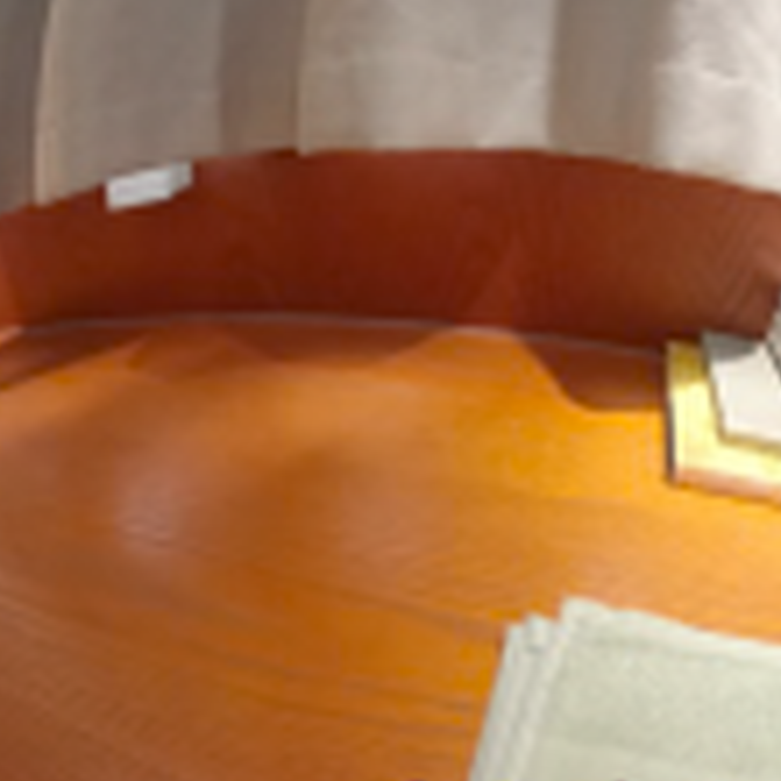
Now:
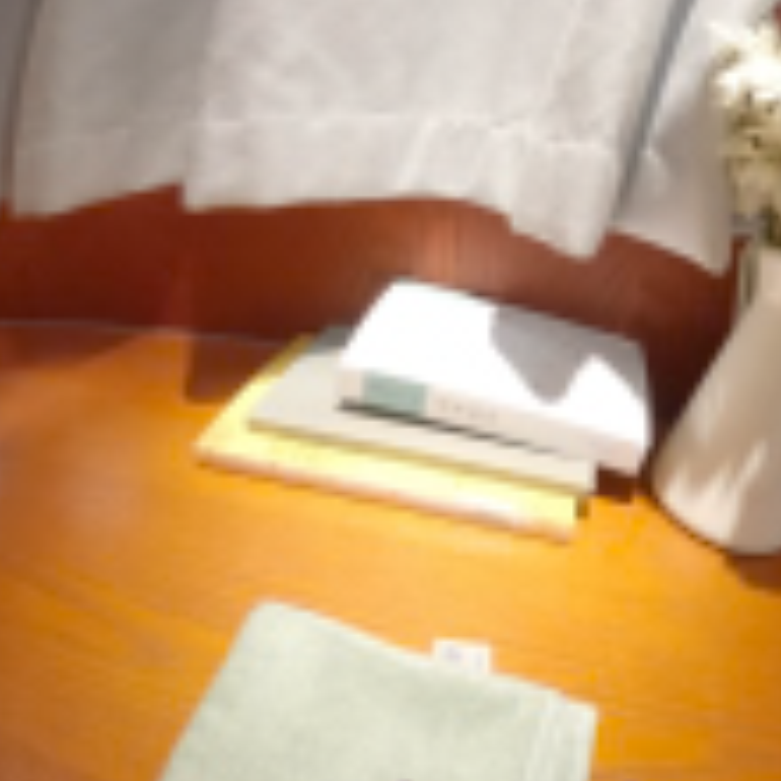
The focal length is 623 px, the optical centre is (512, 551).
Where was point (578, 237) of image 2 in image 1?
out of view
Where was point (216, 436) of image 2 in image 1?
[689, 450]
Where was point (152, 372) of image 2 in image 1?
[502, 374]
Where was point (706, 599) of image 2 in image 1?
out of view
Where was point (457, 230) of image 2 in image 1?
out of view
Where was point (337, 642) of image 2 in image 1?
out of view
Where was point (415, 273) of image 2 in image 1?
out of view
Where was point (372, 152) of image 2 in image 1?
out of view
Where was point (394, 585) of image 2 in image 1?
out of view
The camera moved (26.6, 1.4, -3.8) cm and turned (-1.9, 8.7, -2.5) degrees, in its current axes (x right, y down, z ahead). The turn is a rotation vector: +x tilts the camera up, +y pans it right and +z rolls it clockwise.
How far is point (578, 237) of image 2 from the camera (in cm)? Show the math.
Match in image 1: out of view, so can't triangulate
Depth ≈ 33.6 cm
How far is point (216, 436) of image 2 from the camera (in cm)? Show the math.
Match in image 1: (689, 450)
Lens distortion: too large to triangulate
Depth ≈ 41.4 cm
